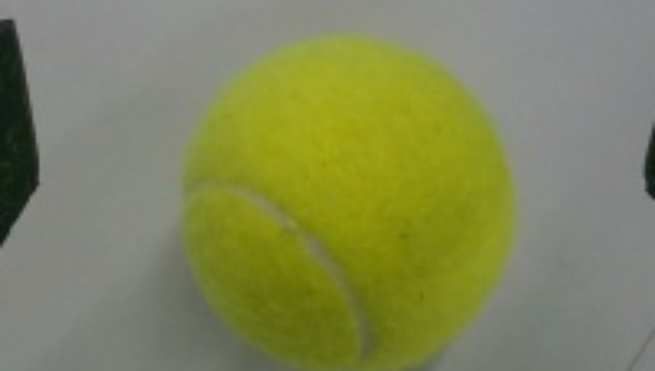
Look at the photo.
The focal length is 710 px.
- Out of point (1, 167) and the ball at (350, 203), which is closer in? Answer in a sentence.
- Point (1, 167) is nearer.
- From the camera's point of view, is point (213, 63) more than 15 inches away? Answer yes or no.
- No
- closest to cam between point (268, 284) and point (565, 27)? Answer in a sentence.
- Pretty sure it's point (268, 284).
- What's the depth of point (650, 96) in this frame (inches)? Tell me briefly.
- About 8.0 inches.
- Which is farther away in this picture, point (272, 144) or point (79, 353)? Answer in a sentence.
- That's point (79, 353).
